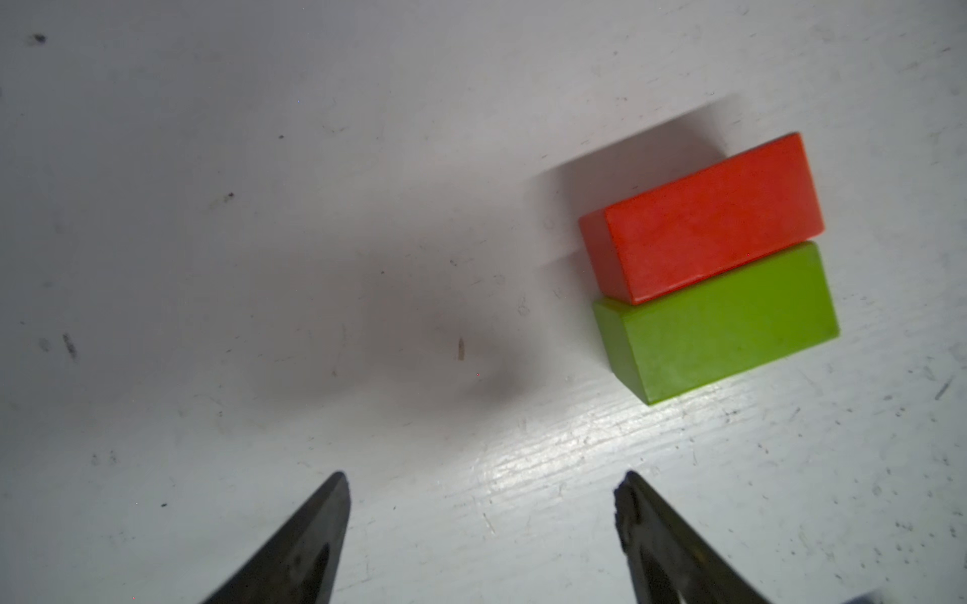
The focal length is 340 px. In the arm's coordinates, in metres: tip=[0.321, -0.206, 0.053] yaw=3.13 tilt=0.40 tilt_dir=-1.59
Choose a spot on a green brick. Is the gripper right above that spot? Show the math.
Green brick: pixel (757, 313)
Spot straight below the gripper: (481, 421)
Offset right in the image ≈ 0.081 m
Offset up in the image ≈ 0.044 m
Image right, in the arm's axes = (cos(yaw), sin(yaw)) = (cos(3.13), sin(3.13)) = (-1.000, 0.012)
Image up, in the arm's axes = (-sin(yaw), cos(yaw)) = (-0.012, -1.000)
Move = offset right * image right + offset up * image up = 0.081 * (-1.000, 0.012) + 0.044 * (-0.012, -1.000) = (-0.082, -0.043) m
New position = tip + move = (0.321, -0.206) + (-0.082, -0.043) = (0.239, -0.249) m
Distance to move = sqrt((-0.082)^2 + (-0.043)^2) = 0.093 m
Lined up (within 0.02 m)? 0.093 >= 0.02, so no
